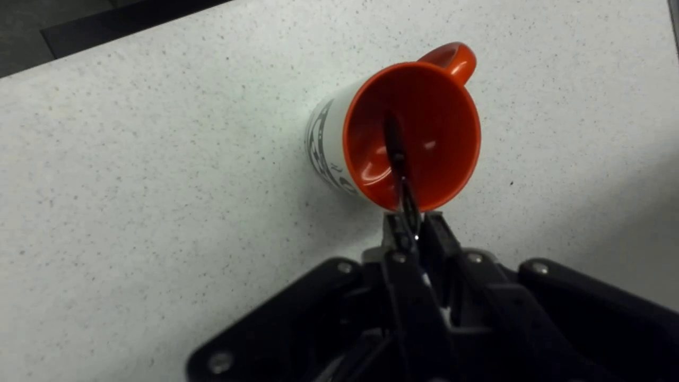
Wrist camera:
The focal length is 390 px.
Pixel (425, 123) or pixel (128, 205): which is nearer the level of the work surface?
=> Pixel (128, 205)
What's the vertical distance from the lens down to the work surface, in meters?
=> 0.292m
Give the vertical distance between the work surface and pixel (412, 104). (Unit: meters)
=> 0.047m
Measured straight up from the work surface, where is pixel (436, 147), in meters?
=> 0.057m
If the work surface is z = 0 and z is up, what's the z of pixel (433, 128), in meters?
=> 0.055m
